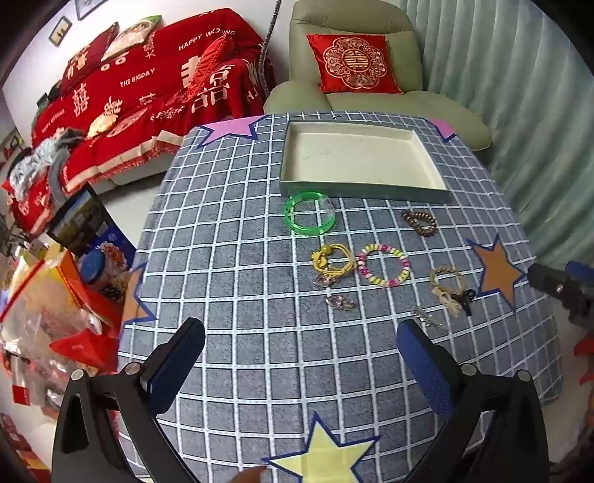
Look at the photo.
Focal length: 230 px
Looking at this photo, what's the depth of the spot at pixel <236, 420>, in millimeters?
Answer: 203 mm.
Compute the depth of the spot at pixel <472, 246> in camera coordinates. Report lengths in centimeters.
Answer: 30.4 cm.
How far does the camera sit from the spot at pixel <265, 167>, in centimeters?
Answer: 40.6 cm.
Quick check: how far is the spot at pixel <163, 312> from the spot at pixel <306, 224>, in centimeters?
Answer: 24.2 cm.
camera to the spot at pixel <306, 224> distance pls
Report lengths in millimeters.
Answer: 333 mm.
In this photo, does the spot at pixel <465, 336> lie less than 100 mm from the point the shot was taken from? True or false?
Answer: False.
